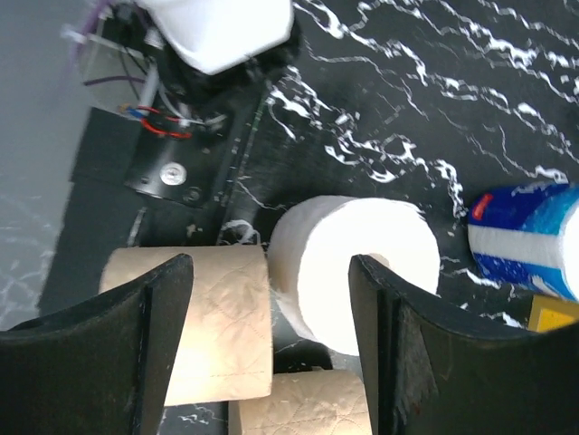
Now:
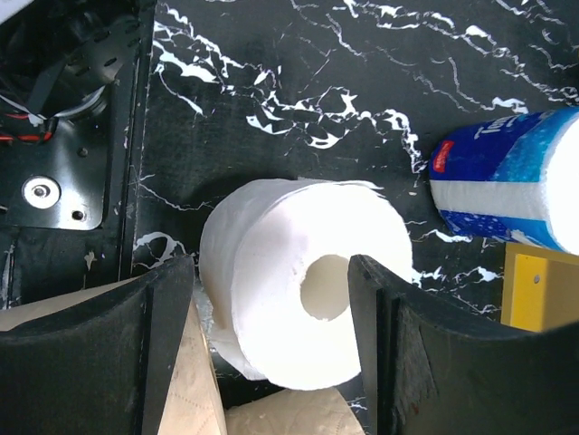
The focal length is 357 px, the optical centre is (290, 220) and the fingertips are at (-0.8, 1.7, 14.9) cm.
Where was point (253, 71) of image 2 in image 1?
[337, 113]
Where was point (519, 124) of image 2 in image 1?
[552, 189]
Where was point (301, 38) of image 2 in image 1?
[378, 94]
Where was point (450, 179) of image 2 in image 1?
[485, 225]
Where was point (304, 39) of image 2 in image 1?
[380, 95]
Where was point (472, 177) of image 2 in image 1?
[504, 225]
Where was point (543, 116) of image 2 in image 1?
[572, 184]
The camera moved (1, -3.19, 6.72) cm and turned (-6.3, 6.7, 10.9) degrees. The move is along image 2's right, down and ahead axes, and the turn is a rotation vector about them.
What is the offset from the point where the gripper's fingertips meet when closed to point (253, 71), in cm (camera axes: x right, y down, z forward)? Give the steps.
In image 1: (337, 113)
Lens distortion: small
With the camera's turn undone = (337, 113) rotated by (6.3, -6.7, -10.9) degrees = (271, 66)
Disparity in x = 271 - 253 = 18 px
Pixels from centre = 271 - 290 = -19 px
Depth = (focal length · move right - pixels from centre · move ahead) / disparity = (357 · 1 - (-19) · 6.72) / 18 = (357 - (-127.68)) / 18 = 484.68 / 18 = 26.9 cm
Right of the camera = (x - centre x) · depth / focal length = (253 - 290) · 26.9 / 357 = -2.8 cm
Down from the camera = (y - centre y) · depth / focal length = (71 - 220) · 26.9 / 357 = -11.2 cm
From the fingertips = (right, down, depth) - fingertips = (-2.8, -11.2, 26.9) - (-0.8, 1.7, 14.9) = (-2.0, -12.9, 12.0) cm
Would closing now pinch that exact spot? no
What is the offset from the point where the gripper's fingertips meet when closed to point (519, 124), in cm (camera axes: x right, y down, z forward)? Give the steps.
In image 1: (552, 189)
Lens distortion: small
With the camera's turn undone = (552, 189) rotated by (6.3, -6.7, -10.9) degrees = (484, 110)
Disparity in x = 484 - 519 = -35 px
Pixels from centre = 484 - 290 = 194 px
Depth = (focal length · move right - pixels from centre · move ahead) / disparity = (357 · 1 - 194 · 6.72) / (-35) = (357 - 1303.68) / (-35) = -946.68 / (-35) = 27.0 cm
Right of the camera ≈ 17.6 cm
Down from the camera ≈ -7.3 cm
From the fingertips = (right, down, depth) - fingertips = (17.6, -7.3, 27.0) - (-0.8, 1.7, 14.9) = (18.4, -9.0, 12.1) cm
Would closing now pinch that exact spot? no
